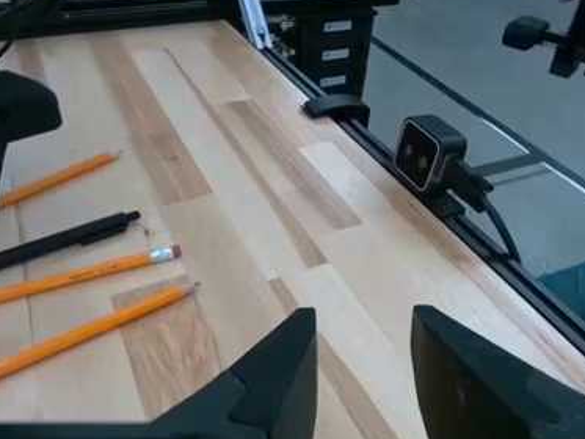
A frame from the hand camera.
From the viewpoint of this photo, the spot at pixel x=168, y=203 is 0.379 metres away.
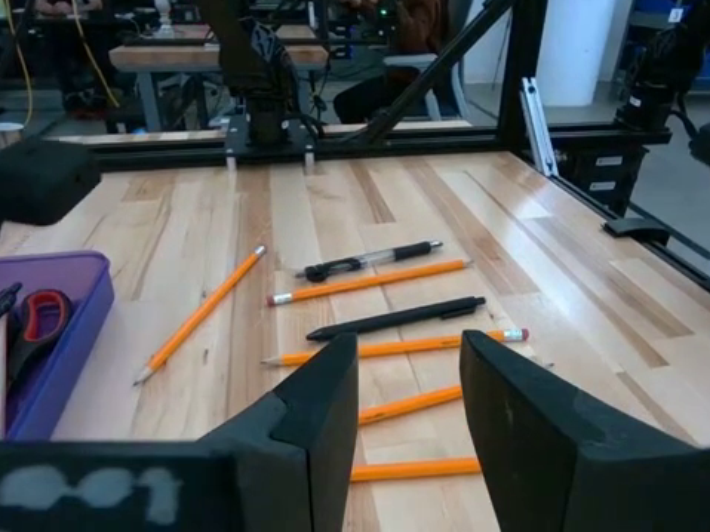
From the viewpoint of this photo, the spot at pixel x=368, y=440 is 0.275 metres away.
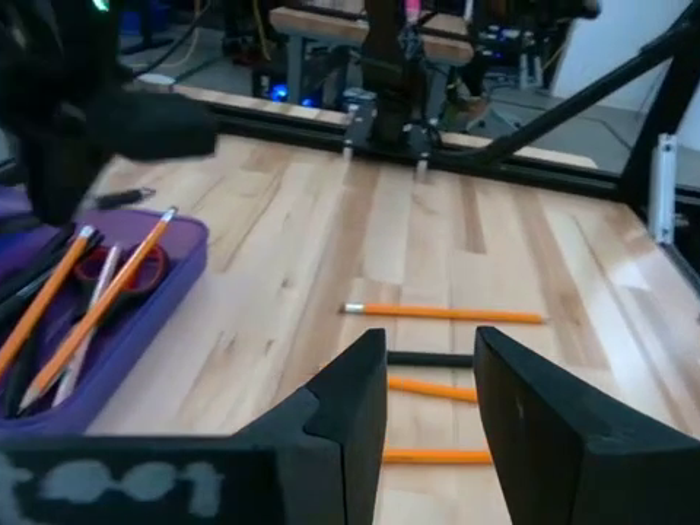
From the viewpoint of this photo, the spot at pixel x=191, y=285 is 0.392 metres away.
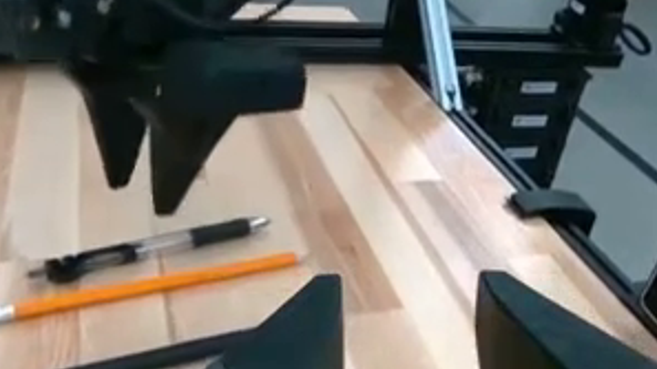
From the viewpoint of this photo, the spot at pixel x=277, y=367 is 0.074 metres away.
